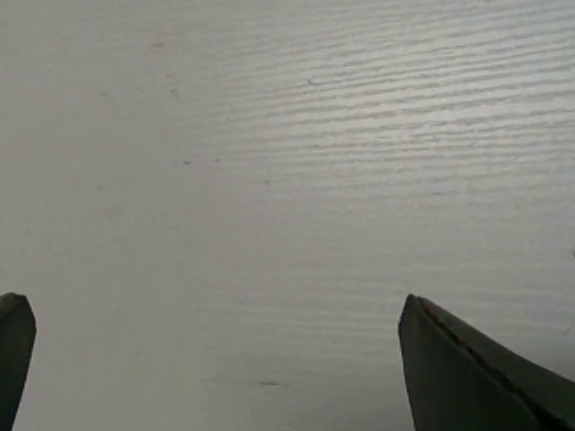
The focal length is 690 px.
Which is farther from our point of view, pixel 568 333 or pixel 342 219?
pixel 342 219

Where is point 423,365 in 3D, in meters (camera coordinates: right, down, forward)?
(0.027, 0.030, 0.137)

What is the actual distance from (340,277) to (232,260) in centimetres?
4.6

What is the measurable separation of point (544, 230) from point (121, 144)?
0.174 m

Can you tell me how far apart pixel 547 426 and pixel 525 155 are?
17.3cm

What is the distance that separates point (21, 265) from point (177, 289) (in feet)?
0.275

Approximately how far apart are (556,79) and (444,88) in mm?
37

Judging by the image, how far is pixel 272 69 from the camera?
0.275 meters

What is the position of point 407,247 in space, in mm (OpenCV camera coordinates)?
(44, 12, 256)

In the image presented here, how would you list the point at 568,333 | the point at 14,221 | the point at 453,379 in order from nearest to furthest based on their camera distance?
the point at 453,379, the point at 568,333, the point at 14,221

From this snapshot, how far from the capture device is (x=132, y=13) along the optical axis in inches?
11.67

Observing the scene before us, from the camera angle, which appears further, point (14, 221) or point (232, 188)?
point (14, 221)

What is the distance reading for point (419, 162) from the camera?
25.5 cm

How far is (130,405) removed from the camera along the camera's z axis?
295mm

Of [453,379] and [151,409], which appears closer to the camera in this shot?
[453,379]

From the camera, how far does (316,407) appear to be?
0.266 meters

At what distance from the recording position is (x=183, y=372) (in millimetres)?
286

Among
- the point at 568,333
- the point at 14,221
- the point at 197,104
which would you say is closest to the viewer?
the point at 568,333

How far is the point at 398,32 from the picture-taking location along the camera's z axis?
258 mm

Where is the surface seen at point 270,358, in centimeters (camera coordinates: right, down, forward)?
(-0.7, 5.7, 27.3)

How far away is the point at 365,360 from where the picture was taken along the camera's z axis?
26.0cm

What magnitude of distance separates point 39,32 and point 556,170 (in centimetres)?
23.0

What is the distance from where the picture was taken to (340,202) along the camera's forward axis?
26.4 cm
